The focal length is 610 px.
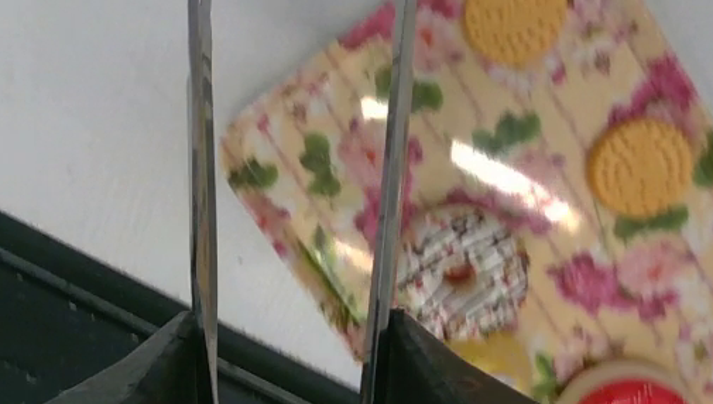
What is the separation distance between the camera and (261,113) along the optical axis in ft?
1.092

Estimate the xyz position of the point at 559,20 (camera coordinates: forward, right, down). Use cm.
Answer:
(30.4, 9.4, -8.5)

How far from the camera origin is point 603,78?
318mm

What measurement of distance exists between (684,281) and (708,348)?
0.133ft

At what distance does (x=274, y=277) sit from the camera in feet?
1.164

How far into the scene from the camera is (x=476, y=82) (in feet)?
1.056

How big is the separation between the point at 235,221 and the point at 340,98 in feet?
0.304

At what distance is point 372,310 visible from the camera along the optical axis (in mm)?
342

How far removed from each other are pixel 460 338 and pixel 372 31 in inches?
6.40

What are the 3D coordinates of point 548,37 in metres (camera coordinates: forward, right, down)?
(0.305, 0.090, -0.077)

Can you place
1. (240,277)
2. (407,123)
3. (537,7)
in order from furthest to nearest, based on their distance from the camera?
(240,277)
(407,123)
(537,7)

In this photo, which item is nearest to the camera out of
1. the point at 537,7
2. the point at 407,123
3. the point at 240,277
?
the point at 537,7

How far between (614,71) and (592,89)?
0.013m

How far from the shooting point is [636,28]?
307 millimetres

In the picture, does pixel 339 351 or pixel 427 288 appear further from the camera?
pixel 339 351

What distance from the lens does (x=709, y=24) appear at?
0.314m

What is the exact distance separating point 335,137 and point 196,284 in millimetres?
120

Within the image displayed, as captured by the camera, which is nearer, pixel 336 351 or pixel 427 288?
pixel 427 288

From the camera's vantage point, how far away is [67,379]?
0.382 metres

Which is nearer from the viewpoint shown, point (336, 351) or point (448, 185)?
point (448, 185)

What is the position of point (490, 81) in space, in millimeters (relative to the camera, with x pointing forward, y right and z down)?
(321, 67, -60)

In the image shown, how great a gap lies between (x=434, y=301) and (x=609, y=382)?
0.102 meters

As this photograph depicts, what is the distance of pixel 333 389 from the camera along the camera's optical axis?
1.216ft
